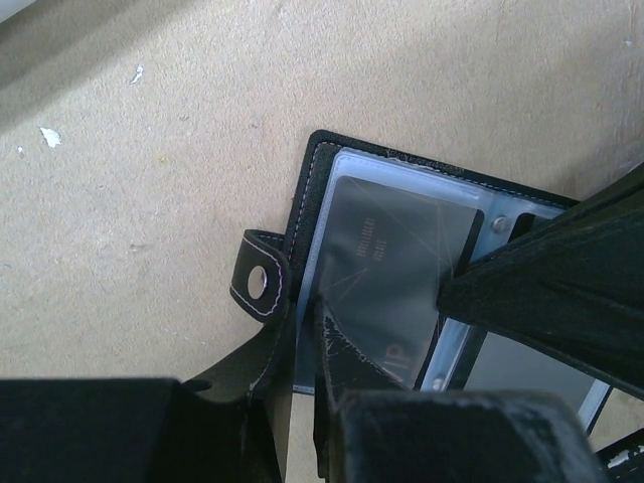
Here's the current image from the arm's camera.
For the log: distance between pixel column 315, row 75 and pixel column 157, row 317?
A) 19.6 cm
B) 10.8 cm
B
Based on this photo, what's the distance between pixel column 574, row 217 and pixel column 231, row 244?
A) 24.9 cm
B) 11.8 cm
B
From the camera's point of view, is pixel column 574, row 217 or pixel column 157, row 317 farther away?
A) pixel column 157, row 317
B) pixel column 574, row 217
A
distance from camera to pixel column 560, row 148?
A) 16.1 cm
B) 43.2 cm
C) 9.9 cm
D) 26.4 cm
A
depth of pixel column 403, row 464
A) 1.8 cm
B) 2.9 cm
B
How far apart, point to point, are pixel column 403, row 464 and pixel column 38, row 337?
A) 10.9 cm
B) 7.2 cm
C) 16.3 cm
C
